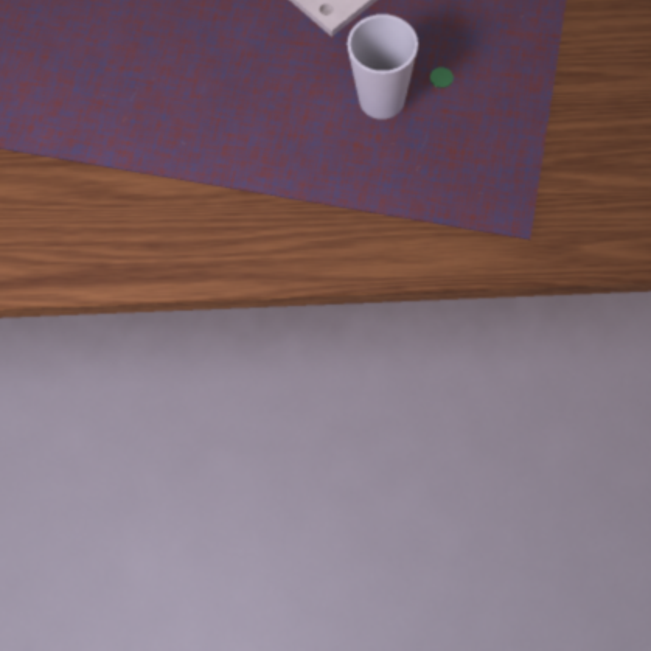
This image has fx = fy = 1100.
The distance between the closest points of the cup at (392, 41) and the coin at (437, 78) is 0.034 metres.
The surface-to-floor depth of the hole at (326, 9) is 0.010 metres.
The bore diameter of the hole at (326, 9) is 0.016 metres.
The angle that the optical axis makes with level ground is 70 deg.
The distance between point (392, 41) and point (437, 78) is 0.086 metres.
